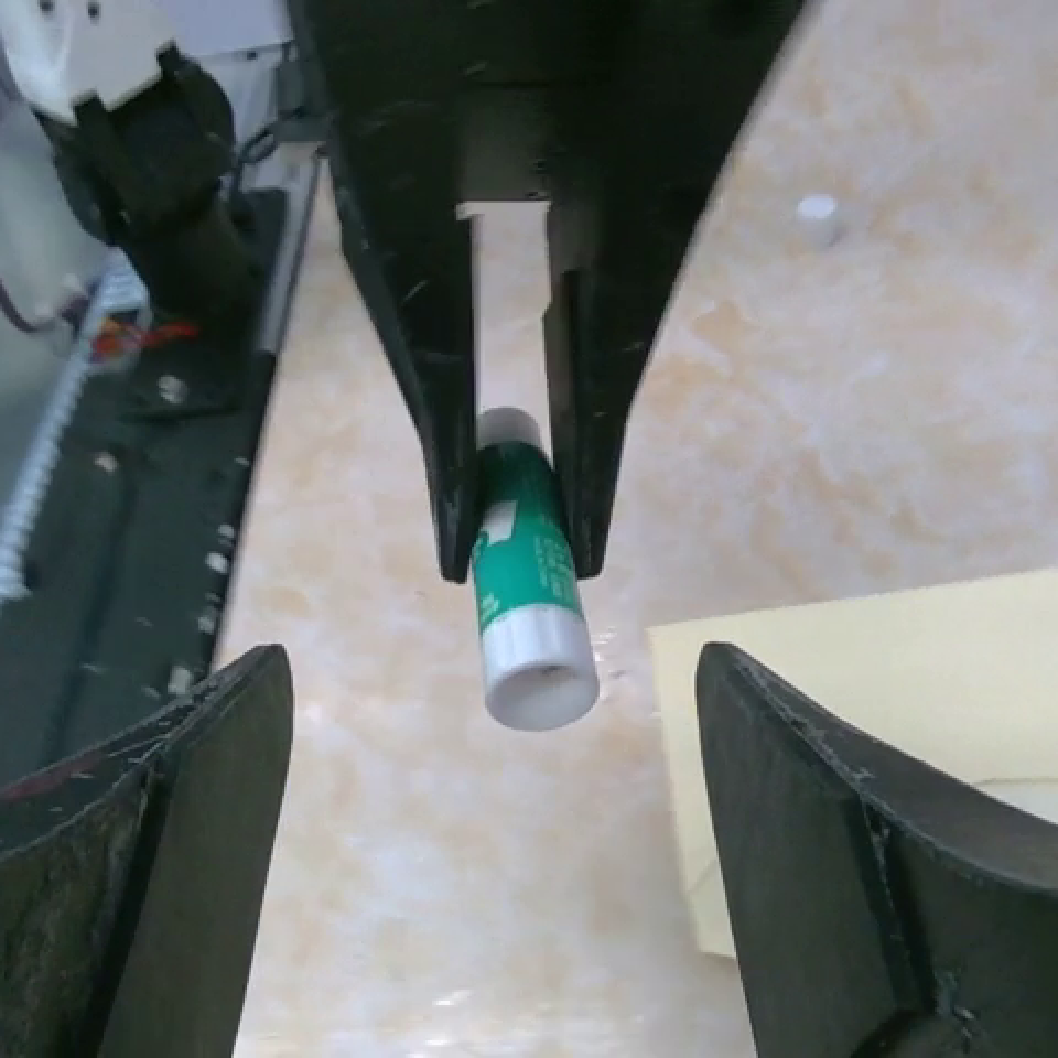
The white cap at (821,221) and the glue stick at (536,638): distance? 43.0 cm.
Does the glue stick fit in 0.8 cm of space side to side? No.
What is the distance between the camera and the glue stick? 15.8 cm.
